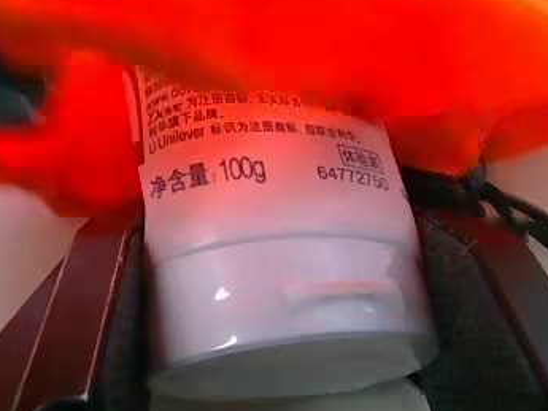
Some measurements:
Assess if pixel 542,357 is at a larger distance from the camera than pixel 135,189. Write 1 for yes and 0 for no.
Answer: 0
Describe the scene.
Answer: A white squeeze tube with a flat cap fills the middle of the view, printed with Chinese text and the Unilever name. Blurry, bright orange-red material covers the top of the image. Dark red and black parts are visible on both sides of the tube.
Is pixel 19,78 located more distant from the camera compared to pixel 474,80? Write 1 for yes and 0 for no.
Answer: 0
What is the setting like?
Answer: It is a tight close-up with pale areas at the edges, so the wider setting can't be made out.
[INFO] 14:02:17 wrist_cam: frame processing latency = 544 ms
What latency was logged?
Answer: 544 ms
